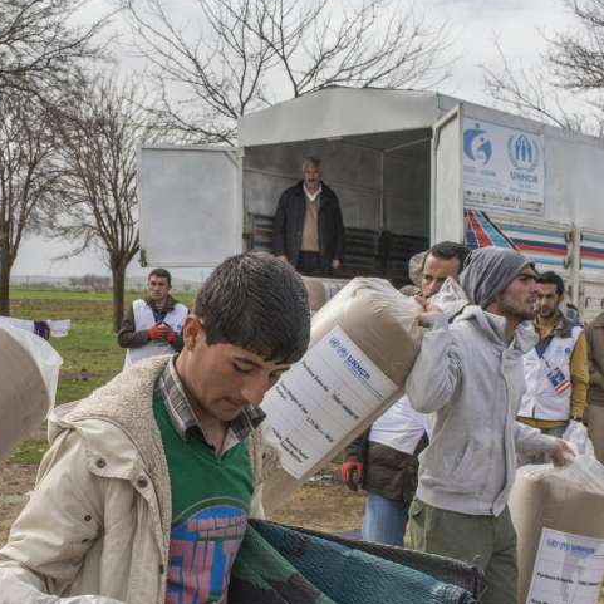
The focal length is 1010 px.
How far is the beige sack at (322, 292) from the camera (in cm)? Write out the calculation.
Endpoints: (303, 281), (348, 281)
Actual span ≈ 23.7 cm
Span in the image = 348 - 303 = 45 px
Depth = focal length * actual span / span in the image = 1010 * 23.7 / 45 = 531.9 cm
